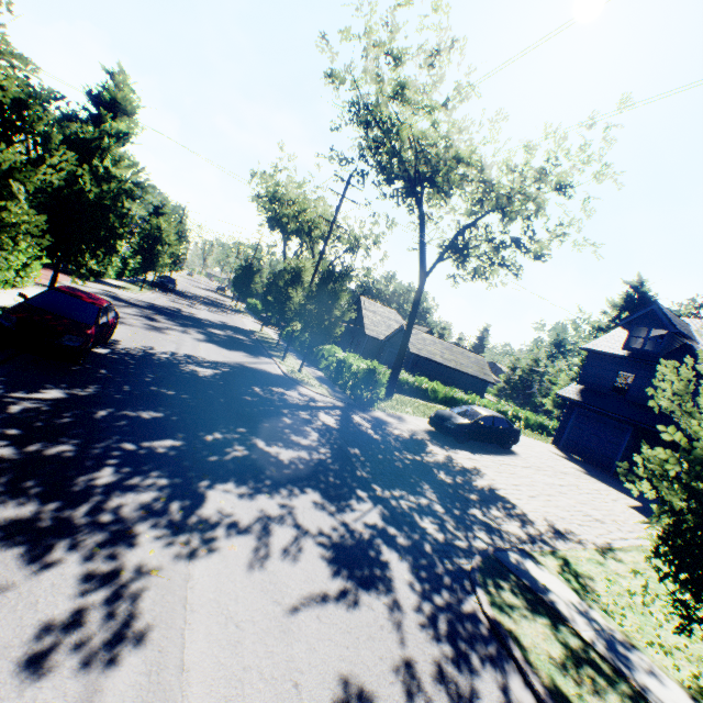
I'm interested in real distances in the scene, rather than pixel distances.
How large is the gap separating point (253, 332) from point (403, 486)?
24271 millimetres

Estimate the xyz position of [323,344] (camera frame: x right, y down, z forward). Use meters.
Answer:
(-1.55, -0.39, 19.41)

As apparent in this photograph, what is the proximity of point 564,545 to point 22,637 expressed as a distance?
11220mm

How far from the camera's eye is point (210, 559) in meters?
4.82

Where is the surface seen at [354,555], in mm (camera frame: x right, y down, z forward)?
(47, 3519, 6070)

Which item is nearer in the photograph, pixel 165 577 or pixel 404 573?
pixel 165 577

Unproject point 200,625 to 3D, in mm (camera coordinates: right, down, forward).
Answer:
(-1669, 3029, 3885)

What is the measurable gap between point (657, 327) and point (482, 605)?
74.4 feet

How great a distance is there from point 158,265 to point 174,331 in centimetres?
1386

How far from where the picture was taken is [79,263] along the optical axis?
1341 cm

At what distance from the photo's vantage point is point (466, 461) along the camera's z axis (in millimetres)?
14164

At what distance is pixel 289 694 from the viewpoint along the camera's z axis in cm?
354

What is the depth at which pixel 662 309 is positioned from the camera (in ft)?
67.8

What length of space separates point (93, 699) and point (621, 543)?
1332 centimetres

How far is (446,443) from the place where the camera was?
15.9 meters

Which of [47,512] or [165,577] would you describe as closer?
[165,577]

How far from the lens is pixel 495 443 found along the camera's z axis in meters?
17.4

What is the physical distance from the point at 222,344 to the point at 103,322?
1021cm

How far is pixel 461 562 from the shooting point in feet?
23.2

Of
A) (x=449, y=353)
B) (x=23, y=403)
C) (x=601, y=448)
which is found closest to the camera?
(x=23, y=403)

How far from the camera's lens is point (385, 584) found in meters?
5.62

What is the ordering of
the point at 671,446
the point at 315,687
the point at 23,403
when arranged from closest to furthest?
the point at 315,687
the point at 23,403
the point at 671,446
